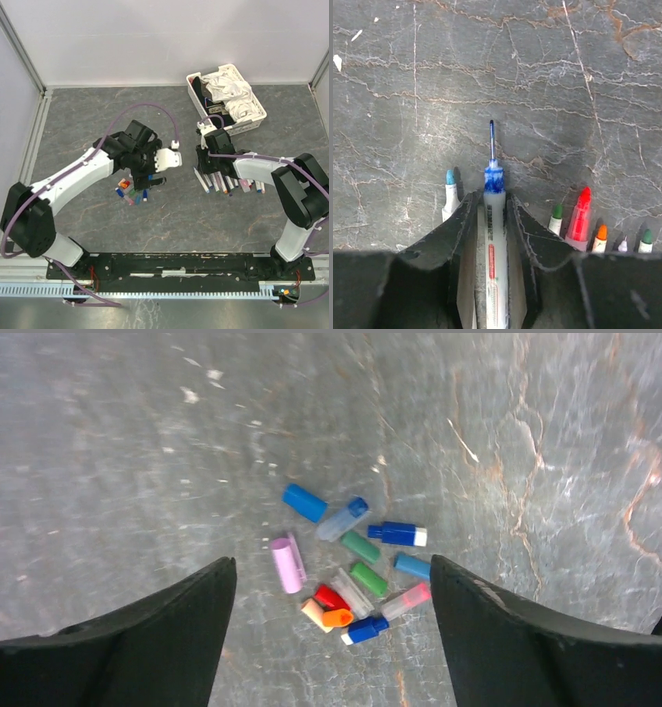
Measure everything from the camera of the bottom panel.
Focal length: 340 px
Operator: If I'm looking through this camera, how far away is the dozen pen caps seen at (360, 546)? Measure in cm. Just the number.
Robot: 24.7
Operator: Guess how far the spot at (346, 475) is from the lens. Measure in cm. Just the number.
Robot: 23.8
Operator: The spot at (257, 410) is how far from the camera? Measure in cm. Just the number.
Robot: 23.3
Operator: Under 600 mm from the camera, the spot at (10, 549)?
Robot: yes
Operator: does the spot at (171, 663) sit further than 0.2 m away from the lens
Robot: no
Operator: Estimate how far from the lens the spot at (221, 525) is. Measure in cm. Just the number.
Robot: 27.2
